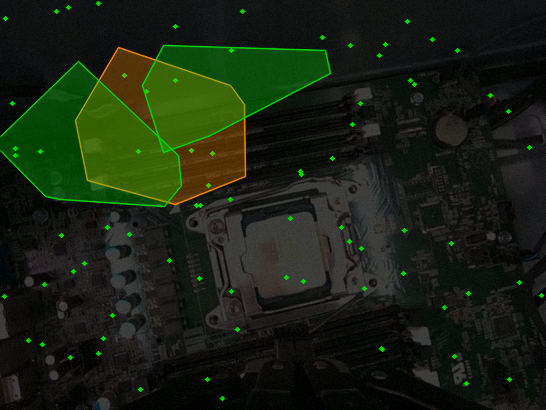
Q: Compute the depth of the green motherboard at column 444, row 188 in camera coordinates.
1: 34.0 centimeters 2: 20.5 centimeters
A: 2
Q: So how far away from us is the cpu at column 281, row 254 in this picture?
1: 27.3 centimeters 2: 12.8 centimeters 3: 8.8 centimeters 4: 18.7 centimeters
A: 4
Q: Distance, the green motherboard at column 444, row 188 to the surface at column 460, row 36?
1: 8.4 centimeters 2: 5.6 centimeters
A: 1
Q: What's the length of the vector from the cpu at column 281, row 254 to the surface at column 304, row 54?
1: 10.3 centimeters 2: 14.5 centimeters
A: 1
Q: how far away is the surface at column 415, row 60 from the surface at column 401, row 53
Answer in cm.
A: 1.9 centimeters
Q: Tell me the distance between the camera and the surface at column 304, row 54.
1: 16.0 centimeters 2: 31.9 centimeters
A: 1
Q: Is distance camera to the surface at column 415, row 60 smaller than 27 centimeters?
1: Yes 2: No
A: 1
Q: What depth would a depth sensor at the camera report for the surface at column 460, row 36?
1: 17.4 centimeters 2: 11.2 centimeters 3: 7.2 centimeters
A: 1
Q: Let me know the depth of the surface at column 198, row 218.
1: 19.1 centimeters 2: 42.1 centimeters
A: 1
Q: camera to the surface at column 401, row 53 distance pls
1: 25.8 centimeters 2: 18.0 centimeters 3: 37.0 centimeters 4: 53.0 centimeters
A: 2
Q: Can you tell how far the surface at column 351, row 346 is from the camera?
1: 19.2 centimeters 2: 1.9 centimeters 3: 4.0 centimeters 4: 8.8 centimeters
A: 1
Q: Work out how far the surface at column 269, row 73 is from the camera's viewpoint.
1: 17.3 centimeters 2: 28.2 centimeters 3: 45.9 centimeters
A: 1
